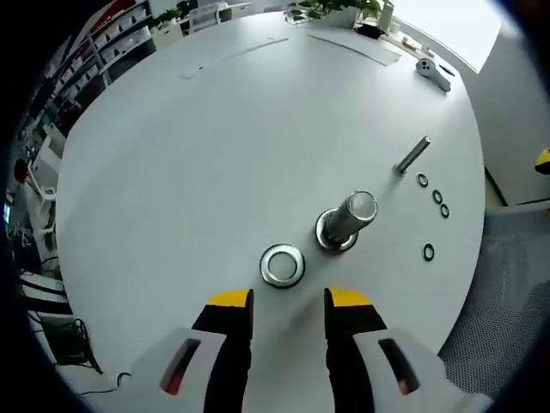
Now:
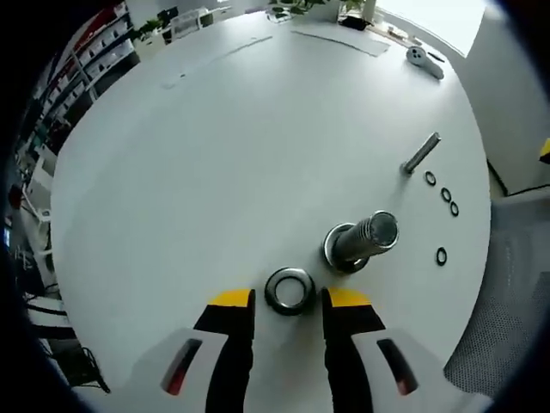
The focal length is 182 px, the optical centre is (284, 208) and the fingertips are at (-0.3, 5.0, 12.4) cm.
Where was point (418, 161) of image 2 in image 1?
[410, 161]
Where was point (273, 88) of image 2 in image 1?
[284, 88]
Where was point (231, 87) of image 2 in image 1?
[245, 84]
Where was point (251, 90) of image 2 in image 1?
[263, 88]
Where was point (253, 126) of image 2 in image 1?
[262, 121]
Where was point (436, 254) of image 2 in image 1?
[424, 249]
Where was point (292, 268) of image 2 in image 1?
[284, 244]
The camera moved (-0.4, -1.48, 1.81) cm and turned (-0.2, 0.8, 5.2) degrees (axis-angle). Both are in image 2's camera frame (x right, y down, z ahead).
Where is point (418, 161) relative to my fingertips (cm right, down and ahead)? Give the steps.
Same point in image 1: (410, 161)
Lens distortion: too large to triangulate
Estimated depth ≈ 13.8 cm
Right of the camera ≈ 13.2 cm
Down from the camera ≈ -4.6 cm
Offset = (right, down, depth) - fingertips = (13.2, -4.6, 13.8) - (-0.3, 5.0, 12.4) = (13.5, -9.6, 1.4) cm
Is that point where the fingertips would close? no
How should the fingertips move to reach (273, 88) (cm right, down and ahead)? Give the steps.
Same point in image 1: (284, 88)
Lens distortion: too large to triangulate
Estimated depth ≈ 20.4 cm
Right of the camera ≈ -1.4 cm
Down from the camera ≈ -16.0 cm
Offset = (right, down, depth) - fingertips = (-1.4, -16.0, 20.4) - (-0.3, 5.0, 12.4) = (-1.1, -21.0, 8.0) cm
Is that point where the fingertips would close? no
